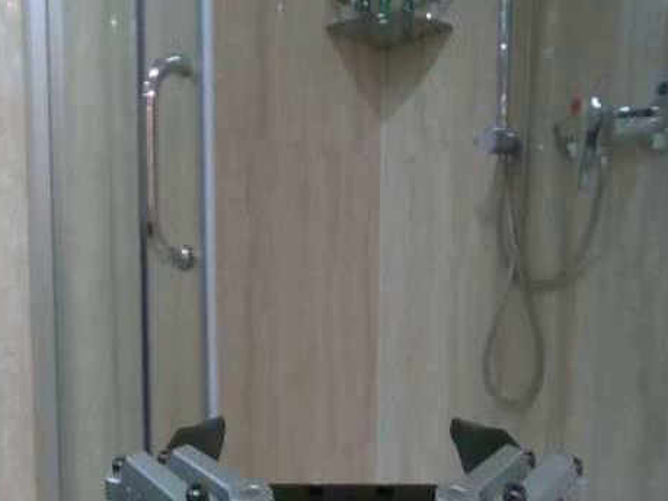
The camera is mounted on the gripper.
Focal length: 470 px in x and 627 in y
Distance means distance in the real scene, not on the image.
The estimated distance from pixel x=511, y=192 to pixel x=128, y=308 is 31.7in.
In camera coordinates, pixel x=431, y=248 has a depth of 47.1in.
The distance from the camera to pixel x=60, y=238 comes out to 28.8in.
As the crow flies, pixel x=272, y=338 to pixel x=60, y=238 is 19.2in.
